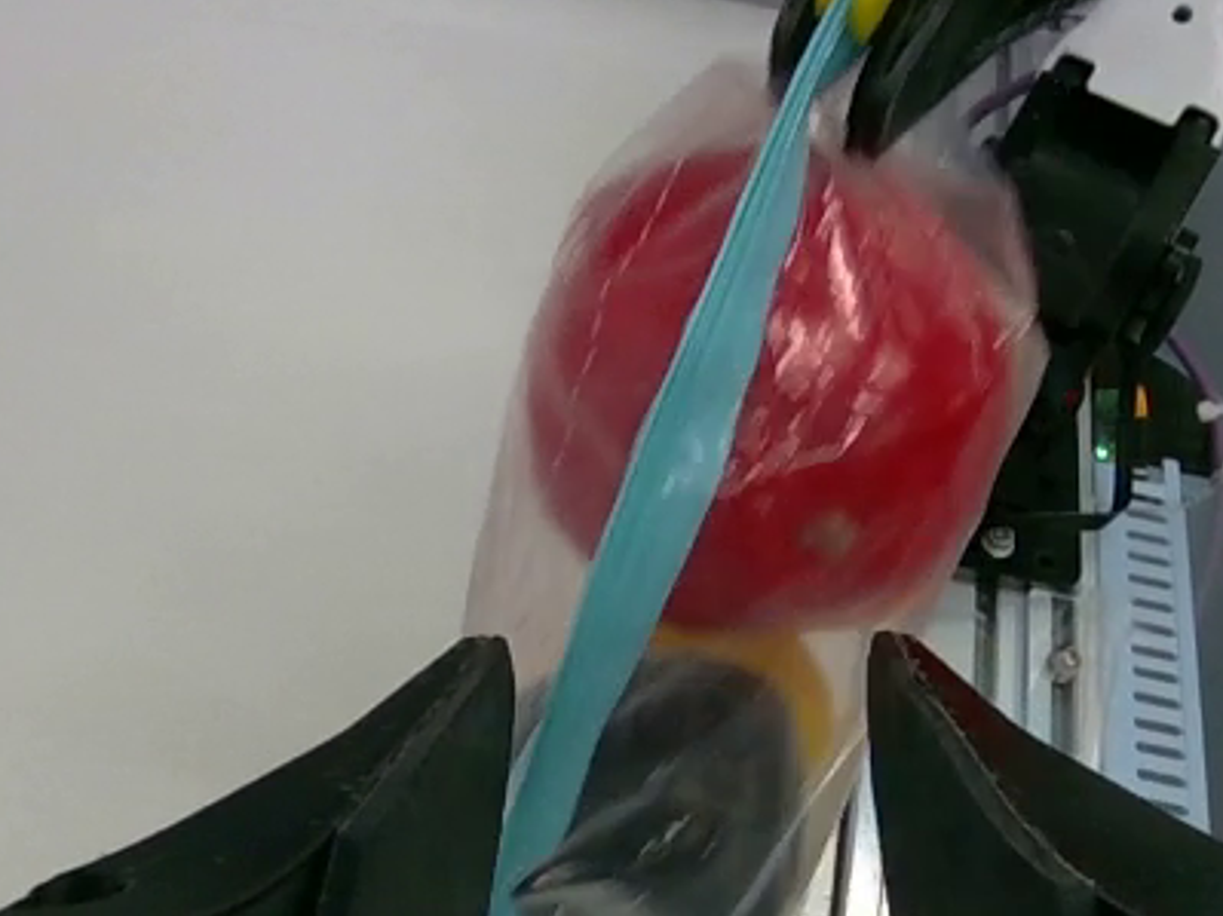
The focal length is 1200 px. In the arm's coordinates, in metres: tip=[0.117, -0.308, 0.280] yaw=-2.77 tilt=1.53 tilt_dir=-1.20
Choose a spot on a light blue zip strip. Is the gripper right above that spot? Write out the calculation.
Light blue zip strip: pixel (685, 436)
Spot straight below the gripper: (680, 695)
Offset right in the picture ≈ -0.002 m
Offset up in the picture ≈ 0.016 m
Picture right, in the arm's axes = (cos(yaw), sin(yaw)) = (cos(-2.77), sin(-2.77)) = (-0.932, -0.363)
Picture up, in the arm's axes = (-sin(yaw), cos(yaw)) = (0.363, -0.932)
Move = offset right * picture right + offset up * picture up = -0.002 * (-0.932, -0.363) + 0.016 * (0.363, -0.932) = (0.008, -0.014) m
Target = tip + move = (0.117, -0.308) + (0.008, -0.014) = (0.125, -0.322) m
Length of the move = sqrt(0.008^2 + (-0.014)^2) = 0.016 m
Lined up (within 0.02 m)? 0.016 < 0.02, so yes
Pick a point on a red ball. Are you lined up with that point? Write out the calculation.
Red ball: pixel (878, 421)
Spot straight below the gripper: (680, 695)
Offset right in the picture ≈ 0.022 m
Offset up in the picture ≈ 0.025 m
Picture right, in the arm's axes = (cos(yaw), sin(yaw)) = (cos(-2.77), sin(-2.77)) = (-0.932, -0.363)
Picture up, in the arm's axes = (-sin(yaw), cos(yaw)) = (0.363, -0.932)
Move = offset right * picture right + offset up * picture up = 0.022 * (-0.932, -0.363) + 0.025 * (0.363, -0.932) = (-0.011, -0.031) m
Target = tip + move = (0.117, -0.308) + (-0.011, -0.031) = (0.106, -0.339) m
Length of the move = sqrt((-0.011)^2 + (-0.031)^2) = 0.033 m
Lined up (within 0.02 m)? 0.033 >= 0.02, so no
